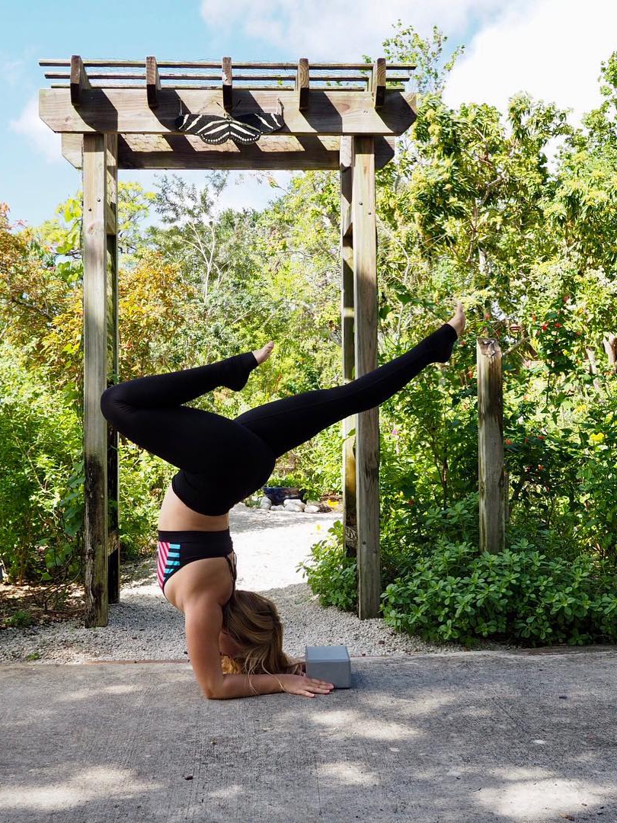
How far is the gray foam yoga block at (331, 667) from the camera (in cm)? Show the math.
Endpoints: (305, 667), (351, 667)
Physical size ≈ 17.7 cm
Apparent size = 351 - 305 = 46 px
Focal length ≈ 740 px
Depth = focal length × physical size / apparent size = 740 × 17.7 / 46 = 284.7 cm
